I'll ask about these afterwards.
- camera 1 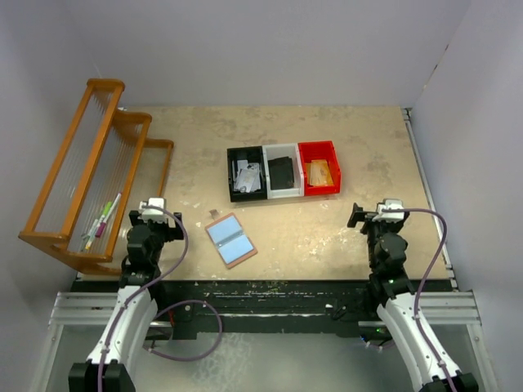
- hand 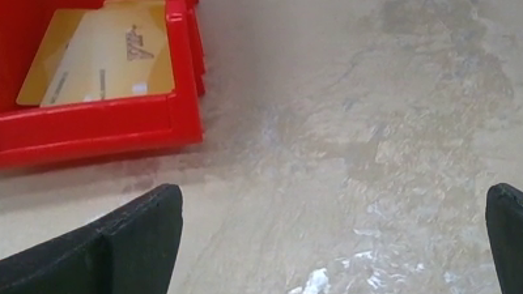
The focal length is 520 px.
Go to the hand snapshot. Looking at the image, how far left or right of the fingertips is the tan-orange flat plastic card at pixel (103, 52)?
147 mm to the left, more or less.
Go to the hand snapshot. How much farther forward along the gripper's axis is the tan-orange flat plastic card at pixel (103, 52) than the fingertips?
Roughly 166 mm ahead of the tips.
